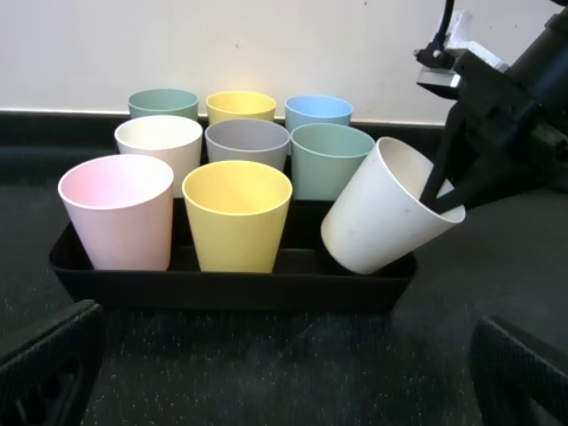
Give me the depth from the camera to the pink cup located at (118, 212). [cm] 23.9 cm
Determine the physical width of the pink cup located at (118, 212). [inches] 2.6 in
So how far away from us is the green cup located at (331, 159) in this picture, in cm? 31.7 cm
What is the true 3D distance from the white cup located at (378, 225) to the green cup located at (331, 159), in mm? 87 mm
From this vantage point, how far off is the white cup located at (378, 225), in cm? 25.0 cm
